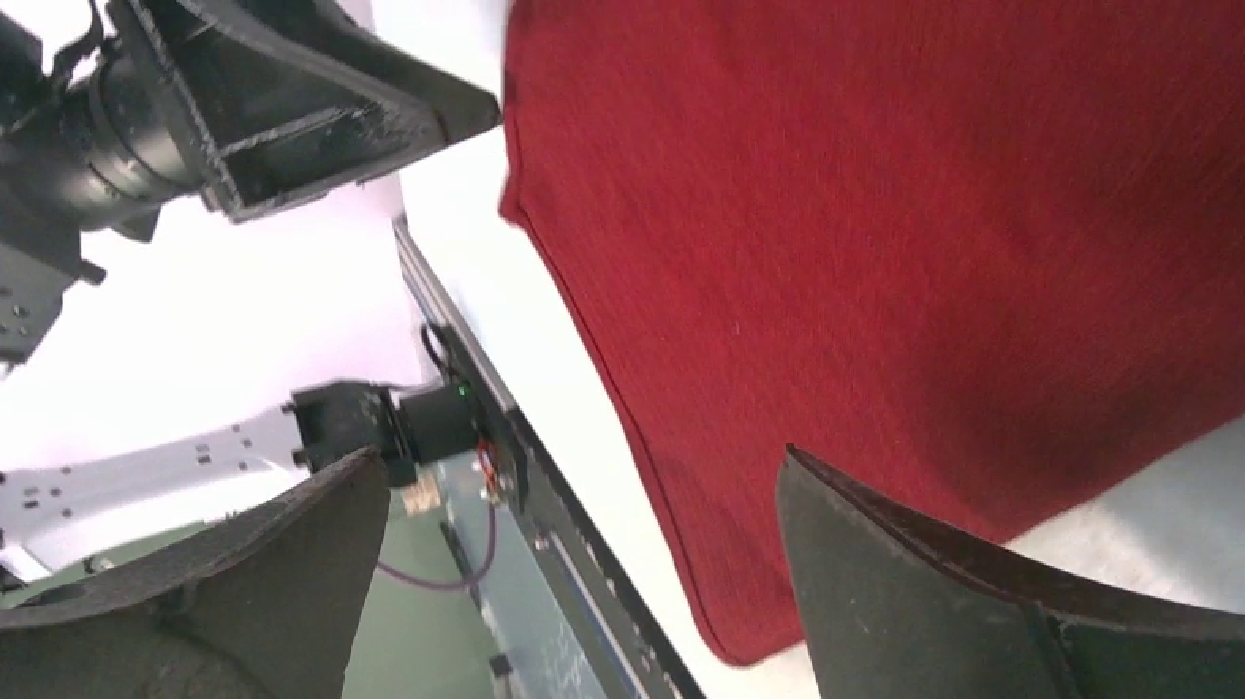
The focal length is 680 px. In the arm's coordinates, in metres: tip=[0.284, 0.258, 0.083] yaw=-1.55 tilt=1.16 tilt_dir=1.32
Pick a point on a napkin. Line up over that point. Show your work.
Napkin: at (893, 238)
Going straight down, the gripper lands at: (833, 377)
Offset right in the image ≈ 0.006 m
Offset up in the image ≈ 0.042 m
Image right, in the arm's axes = (cos(yaw), sin(yaw)) = (cos(-1.55), sin(-1.55)) = (0.021, -1.000)
Image up, in the arm's axes = (-sin(yaw), cos(yaw)) = (1.000, 0.021)
Move = offset right × image right + offset up × image up = 0.006 × (0.021, -1.000) + 0.042 × (1.000, 0.021) = (0.042, -0.005) m
Target = tip + move = (0.284, 0.258) + (0.042, -0.005) = (0.326, 0.253) m
Length of the move = √(0.042² + (-0.005)²) = 0.042 m
Lined up to begin with (within 0.02 m)? 0.042 ≥ 0.02, so no
